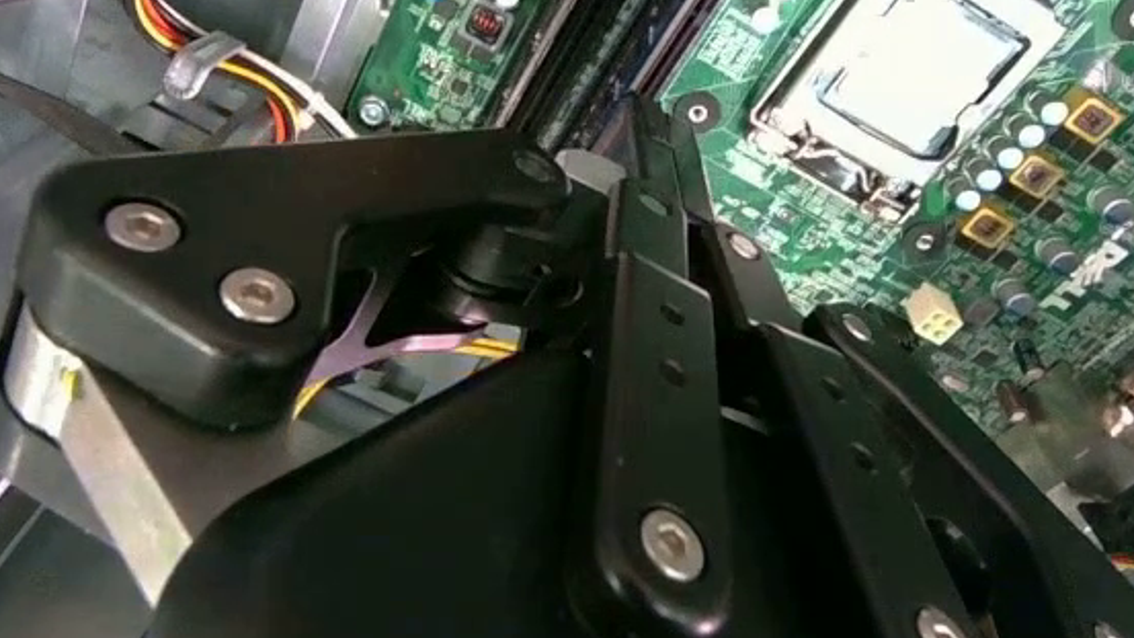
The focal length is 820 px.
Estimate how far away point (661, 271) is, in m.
0.102
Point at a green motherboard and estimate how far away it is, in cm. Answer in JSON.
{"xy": [958, 93], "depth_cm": 19.7}
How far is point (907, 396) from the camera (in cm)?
11.1
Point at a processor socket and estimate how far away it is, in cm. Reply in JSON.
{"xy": [929, 33], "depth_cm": 19.0}
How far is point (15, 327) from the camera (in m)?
0.077
